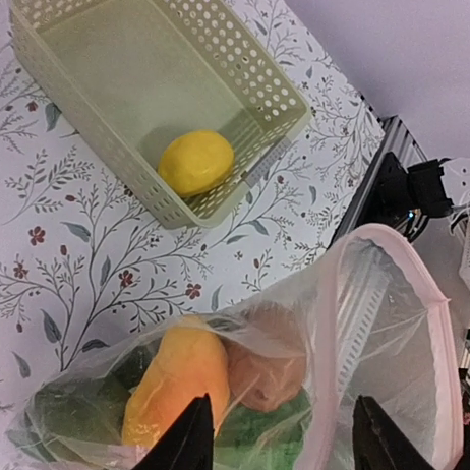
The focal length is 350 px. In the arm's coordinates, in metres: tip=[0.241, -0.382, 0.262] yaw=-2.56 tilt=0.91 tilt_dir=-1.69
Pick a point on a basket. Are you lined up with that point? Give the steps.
Basket: at (141, 72)
Where the gripper would land if it went straight down: (109, 335)
Gap right in the image ≈ 0.001 m
Gap up in the image ≈ 0.283 m
Image right, in the arm's axes = (cos(yaw), sin(yaw)) = (cos(-2.56), sin(-2.56)) = (-0.836, -0.549)
Image up, in the arm's axes = (-sin(yaw), cos(yaw)) = (0.549, -0.836)
Move = gap right × image right + gap up × image up = 0.001 × (-0.836, -0.549) + 0.283 × (0.549, -0.836) = (0.155, -0.237) m
New position = tip + move = (0.241, -0.382) + (0.155, -0.237) = (0.396, -0.619) m
Distance to move = √(0.155² + (-0.237)²) = 0.283 m
Lined up (within 0.02 m)? 0.283 ≥ 0.02, so no
